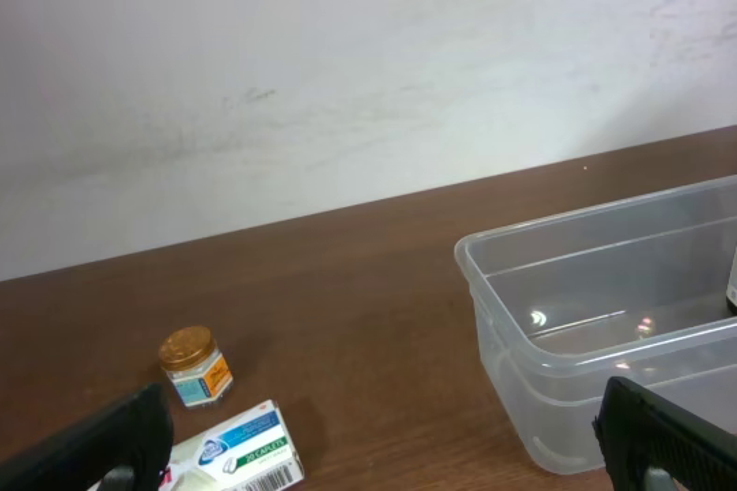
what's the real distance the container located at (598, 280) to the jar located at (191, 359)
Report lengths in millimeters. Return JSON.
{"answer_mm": 305}

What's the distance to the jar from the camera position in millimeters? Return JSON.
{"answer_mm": 313}

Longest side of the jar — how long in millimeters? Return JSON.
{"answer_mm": 58}

